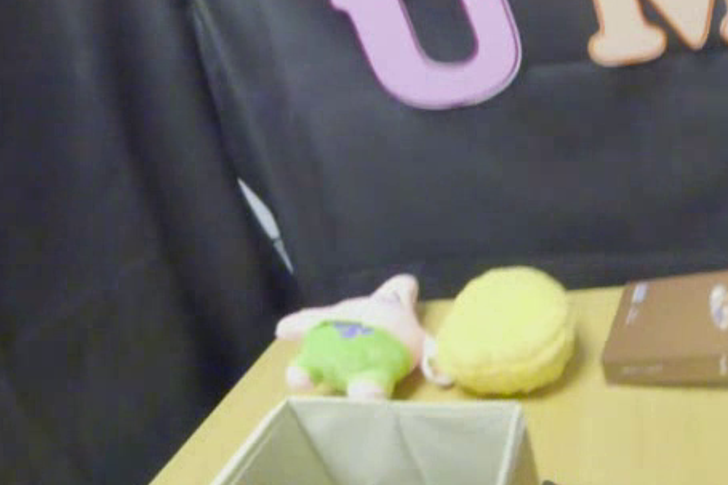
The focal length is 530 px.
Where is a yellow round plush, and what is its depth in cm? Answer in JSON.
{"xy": [503, 338], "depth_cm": 54.4}
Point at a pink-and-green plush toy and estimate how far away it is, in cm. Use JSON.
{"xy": [368, 343], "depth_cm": 61.1}
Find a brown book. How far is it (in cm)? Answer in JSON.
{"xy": [724, 327], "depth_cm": 48.5}
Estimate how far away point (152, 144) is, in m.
0.784
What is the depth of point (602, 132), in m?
0.758
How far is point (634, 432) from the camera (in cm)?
46.8
